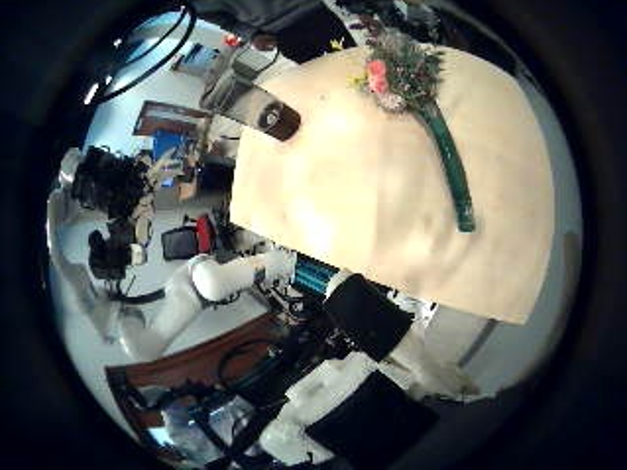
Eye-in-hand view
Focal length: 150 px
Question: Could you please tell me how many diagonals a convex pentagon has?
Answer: A convex pentagon has five diagonals.

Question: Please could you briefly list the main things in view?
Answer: Flowers, green vase, dark cup-like object, table, white robot arm parts

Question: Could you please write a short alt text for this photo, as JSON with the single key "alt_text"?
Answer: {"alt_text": "Fisheye view of a pale tabletop with flowers in a slender green vase and a dark cup-like object, with white robot arm parts and a cluttered room nearby"}

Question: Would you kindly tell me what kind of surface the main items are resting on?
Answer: A pale, light wood-coloured tabletop

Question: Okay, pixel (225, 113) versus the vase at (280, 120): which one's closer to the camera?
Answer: pixel (225, 113)

